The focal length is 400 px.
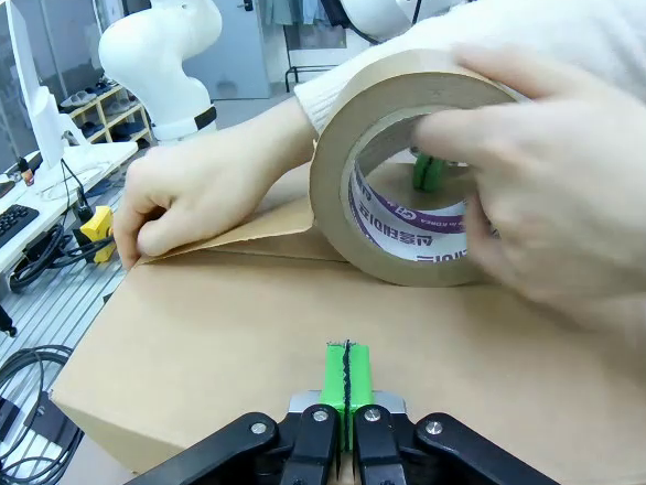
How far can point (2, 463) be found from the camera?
0.353 meters

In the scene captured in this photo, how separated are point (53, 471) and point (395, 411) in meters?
0.479

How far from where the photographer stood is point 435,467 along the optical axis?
8.8 cm

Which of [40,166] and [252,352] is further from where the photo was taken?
[40,166]

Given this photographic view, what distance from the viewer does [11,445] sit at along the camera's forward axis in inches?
14.88

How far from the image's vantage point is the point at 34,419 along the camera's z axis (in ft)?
1.368

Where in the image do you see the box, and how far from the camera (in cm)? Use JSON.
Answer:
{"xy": [227, 336], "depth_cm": 19.0}

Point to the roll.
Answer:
[413, 171]

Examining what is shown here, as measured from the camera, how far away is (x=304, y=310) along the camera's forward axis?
0.648ft

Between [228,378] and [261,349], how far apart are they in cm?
2.1

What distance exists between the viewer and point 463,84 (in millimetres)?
149

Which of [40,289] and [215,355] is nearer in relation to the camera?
[215,355]

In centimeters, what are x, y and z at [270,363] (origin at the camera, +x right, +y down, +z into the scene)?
(-2.3, 5.4, 17.3)

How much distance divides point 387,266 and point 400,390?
7.2 cm

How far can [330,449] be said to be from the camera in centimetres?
8.8

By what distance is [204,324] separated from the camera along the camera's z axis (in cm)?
19.8

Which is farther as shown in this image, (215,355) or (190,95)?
(190,95)

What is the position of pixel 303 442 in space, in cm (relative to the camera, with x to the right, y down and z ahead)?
(-0.5, 4.9, 9.0)
